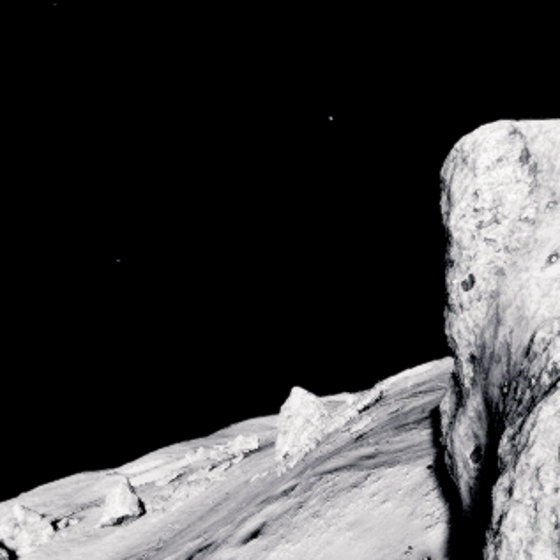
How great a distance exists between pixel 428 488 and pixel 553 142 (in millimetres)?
3870

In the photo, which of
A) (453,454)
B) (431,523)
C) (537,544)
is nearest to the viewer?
(537,544)

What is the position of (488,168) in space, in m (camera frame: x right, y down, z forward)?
(1.04, -0.56, 2.86)

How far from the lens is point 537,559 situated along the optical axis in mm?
1429

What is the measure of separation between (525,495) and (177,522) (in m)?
33.5

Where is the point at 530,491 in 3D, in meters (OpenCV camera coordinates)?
(0.66, 0.56, 1.54)

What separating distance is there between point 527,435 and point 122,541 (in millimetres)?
37710

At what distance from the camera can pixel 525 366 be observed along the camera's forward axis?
2.02m

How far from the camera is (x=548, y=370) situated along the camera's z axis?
1806mm

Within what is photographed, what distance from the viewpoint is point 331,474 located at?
7352mm

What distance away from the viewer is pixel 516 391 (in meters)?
2.05

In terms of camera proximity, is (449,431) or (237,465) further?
(237,465)

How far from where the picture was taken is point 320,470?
7.93 m

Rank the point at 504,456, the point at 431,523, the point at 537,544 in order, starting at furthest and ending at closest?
the point at 431,523, the point at 504,456, the point at 537,544

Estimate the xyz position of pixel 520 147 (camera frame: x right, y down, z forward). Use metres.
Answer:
(1.18, -0.65, 2.79)

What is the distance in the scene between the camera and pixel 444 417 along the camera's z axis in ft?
10.7

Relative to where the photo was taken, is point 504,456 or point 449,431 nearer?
point 504,456

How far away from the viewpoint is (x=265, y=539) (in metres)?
6.62

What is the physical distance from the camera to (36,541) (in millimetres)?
38649

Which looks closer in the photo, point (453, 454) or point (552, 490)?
point (552, 490)

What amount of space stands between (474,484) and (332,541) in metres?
3.26

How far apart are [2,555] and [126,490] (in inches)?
1421

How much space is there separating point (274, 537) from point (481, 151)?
17.0 feet
